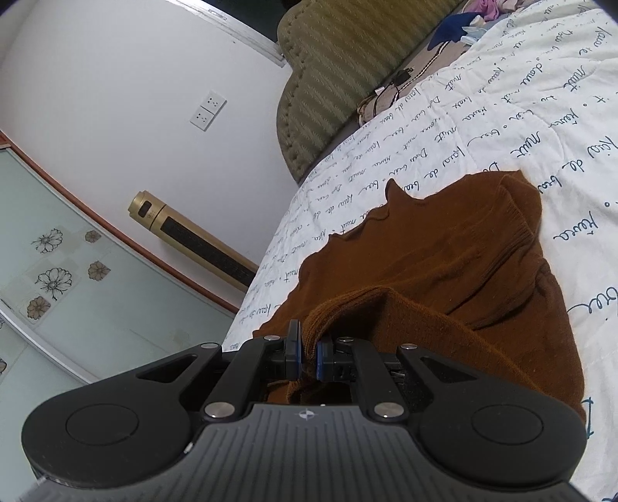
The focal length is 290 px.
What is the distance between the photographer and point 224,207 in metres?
1.306

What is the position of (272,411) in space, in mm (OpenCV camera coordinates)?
(-8, 33, 57)

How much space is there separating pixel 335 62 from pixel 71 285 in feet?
4.721

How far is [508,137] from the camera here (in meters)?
0.269

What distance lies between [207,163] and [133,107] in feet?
1.628

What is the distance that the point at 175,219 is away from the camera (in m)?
1.068

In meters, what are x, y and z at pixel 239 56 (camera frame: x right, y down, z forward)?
(-0.316, -0.925, 1.060)

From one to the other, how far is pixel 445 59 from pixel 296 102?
655 millimetres

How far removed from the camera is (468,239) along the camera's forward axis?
24.1 cm

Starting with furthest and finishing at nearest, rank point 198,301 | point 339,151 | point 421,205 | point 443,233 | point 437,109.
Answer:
point 198,301 > point 339,151 > point 437,109 > point 421,205 > point 443,233

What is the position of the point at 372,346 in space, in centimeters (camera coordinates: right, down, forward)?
(2.2, 3.0, 9.6)

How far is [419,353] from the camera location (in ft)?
0.281

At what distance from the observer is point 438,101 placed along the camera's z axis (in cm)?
46.0

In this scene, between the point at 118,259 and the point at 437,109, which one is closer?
the point at 437,109

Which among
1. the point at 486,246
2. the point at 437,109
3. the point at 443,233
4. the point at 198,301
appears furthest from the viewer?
the point at 198,301

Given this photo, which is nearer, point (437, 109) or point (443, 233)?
point (443, 233)

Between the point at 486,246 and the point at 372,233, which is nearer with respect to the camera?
the point at 486,246

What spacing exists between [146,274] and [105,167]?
590 millimetres

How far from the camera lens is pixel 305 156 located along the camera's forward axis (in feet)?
4.016

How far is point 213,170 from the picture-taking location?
1.238 m

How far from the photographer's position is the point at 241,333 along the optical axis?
2.035 feet

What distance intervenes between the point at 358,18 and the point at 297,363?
150.3cm

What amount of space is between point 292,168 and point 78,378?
3.829 feet
